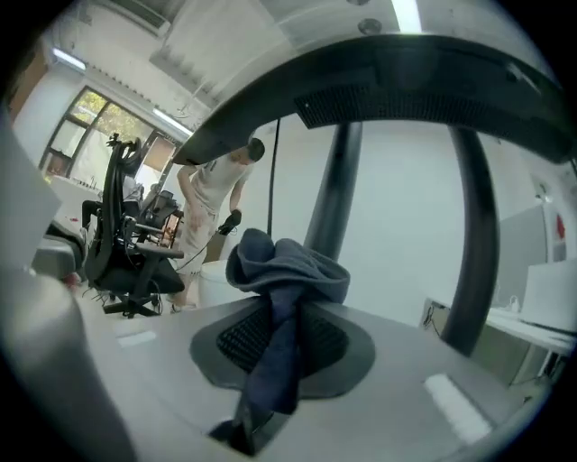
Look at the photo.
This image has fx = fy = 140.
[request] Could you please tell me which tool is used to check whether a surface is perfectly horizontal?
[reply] A spirit level
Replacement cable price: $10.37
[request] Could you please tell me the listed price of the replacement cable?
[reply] $10.37
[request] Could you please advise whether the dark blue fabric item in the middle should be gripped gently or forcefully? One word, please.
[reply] Gently
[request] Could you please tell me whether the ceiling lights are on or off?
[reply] They are on
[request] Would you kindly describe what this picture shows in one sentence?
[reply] A fisheye view of a white-walled room shows a dark blue fabric item up close on a pale surface, with a black office chair and a person in light clothing in the background.
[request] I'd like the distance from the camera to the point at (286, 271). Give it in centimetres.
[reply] 9.6 cm
